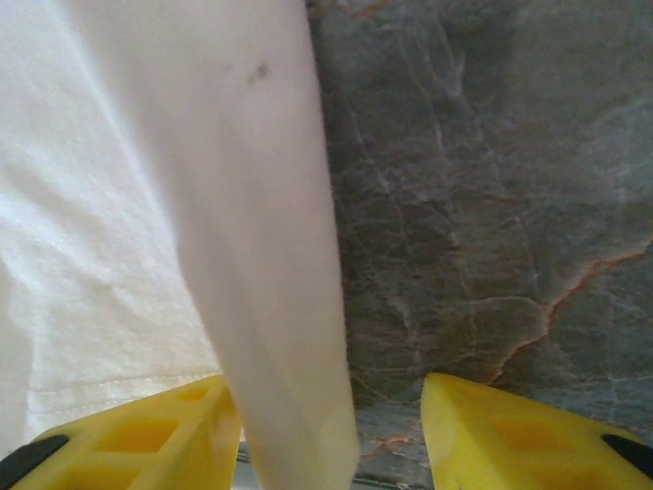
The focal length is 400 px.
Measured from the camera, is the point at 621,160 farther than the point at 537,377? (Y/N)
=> N
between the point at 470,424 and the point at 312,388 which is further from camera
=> The point at 312,388
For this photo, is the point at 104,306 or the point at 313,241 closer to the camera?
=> The point at 313,241
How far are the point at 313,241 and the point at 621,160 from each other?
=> 0.056 m
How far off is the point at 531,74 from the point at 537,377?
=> 0.063 m
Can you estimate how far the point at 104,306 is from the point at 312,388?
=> 0.058 m
